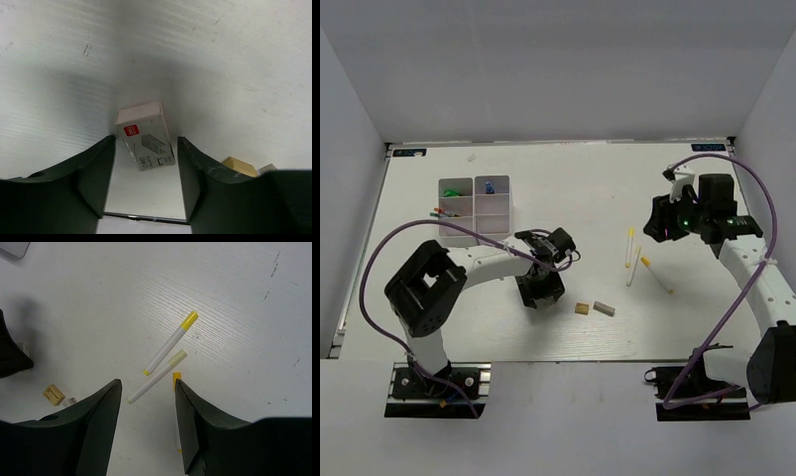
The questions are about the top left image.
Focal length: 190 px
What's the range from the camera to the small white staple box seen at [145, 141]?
around 13.2 centimeters
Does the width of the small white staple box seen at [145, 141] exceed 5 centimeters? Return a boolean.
false
